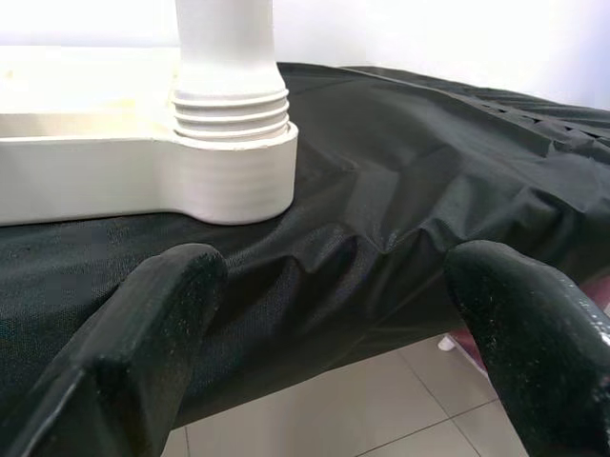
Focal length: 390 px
Prompt: how far away is the surface at column 394, row 190 from the camera in this shot
Answer in m.
Response: 0.198 m

Prompt: More than 0.1 m between the camera and the surface at column 157, row 182?
Response: yes

Prompt: Next, the distance between the surface at column 376, row 277 and the surface at column 482, row 176. Answer in m.
Response: 0.089 m

Prompt: Given 0.3 m, is the surface at column 376, row 277 nearer the camera than that?
Response: yes

Prompt: What's the z-distance of the surface at column 223, row 141 from the camera in m?
Response: 0.152 m

